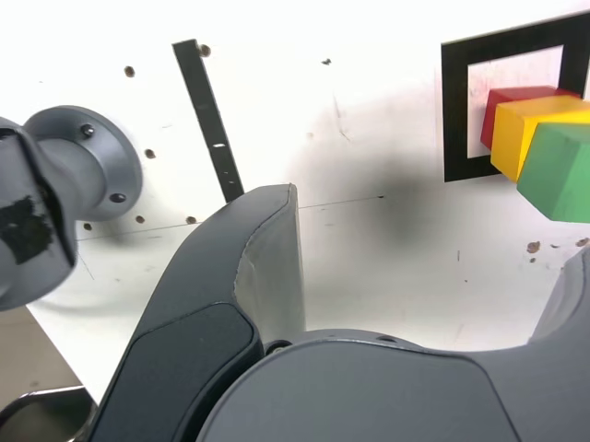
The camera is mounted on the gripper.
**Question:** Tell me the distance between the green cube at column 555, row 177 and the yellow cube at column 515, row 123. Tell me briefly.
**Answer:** Around 44 millimetres, point to point.

